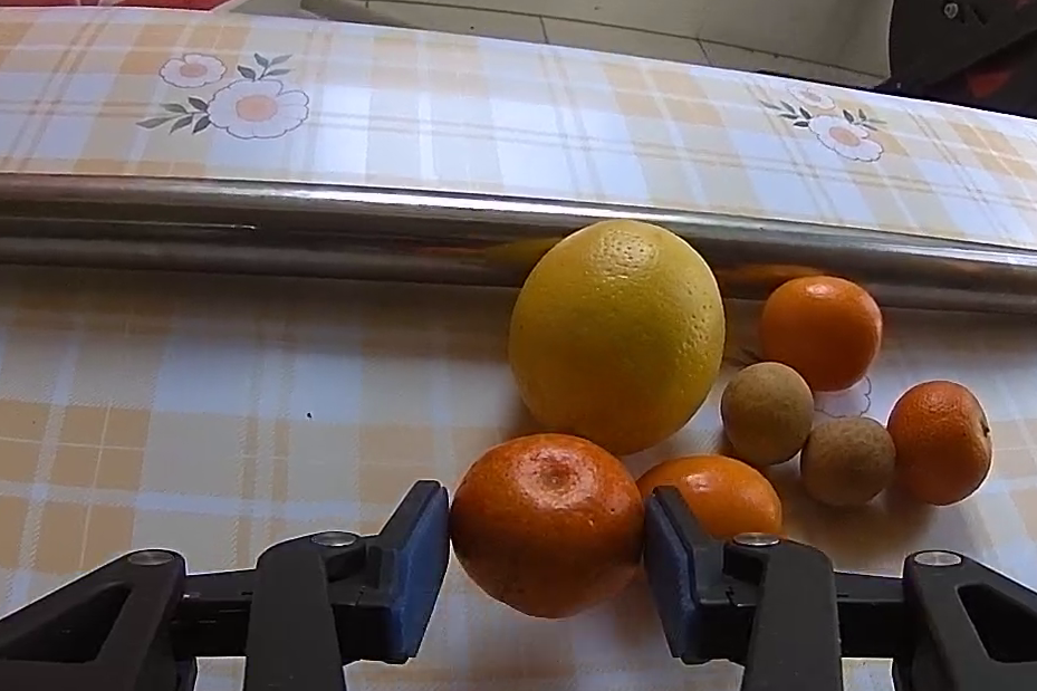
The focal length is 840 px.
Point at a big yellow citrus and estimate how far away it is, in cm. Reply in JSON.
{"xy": [617, 339], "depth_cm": 19.7}
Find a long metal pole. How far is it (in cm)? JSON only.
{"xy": [221, 219], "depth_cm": 22.3}
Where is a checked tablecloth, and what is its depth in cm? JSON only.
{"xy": [56, 422], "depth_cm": 19.1}
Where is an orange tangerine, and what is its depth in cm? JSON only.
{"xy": [546, 504], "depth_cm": 13.7}
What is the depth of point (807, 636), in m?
0.078
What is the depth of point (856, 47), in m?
1.501
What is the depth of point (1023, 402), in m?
0.278
